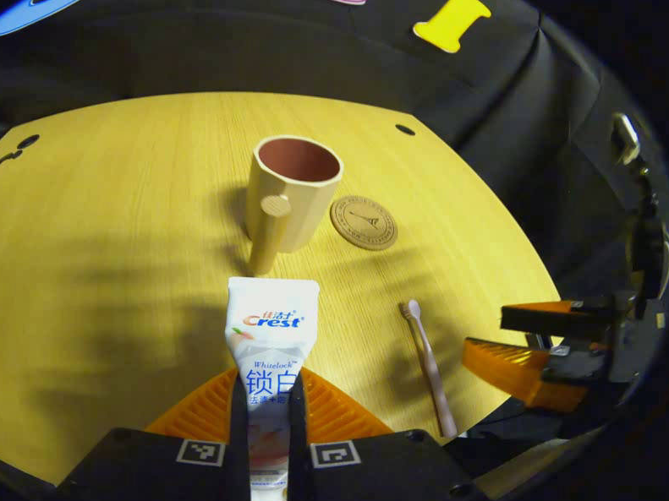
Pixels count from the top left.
Now find how far the coaster located at x=364, y=221 is from the cup located at x=292, y=192. Report lengths in cm. No need to be exact. Answer in JSON.
Answer:
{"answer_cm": 16}
Camera distance of the toothpaste located at x=270, y=368 in cm? No need to be exact. Answer in JSON.
Answer:
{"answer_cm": 12}
Which sits further from the lens, the cup located at x=292, y=192 or the coaster located at x=364, y=221? Answer in JSON.
Answer:
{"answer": "coaster"}
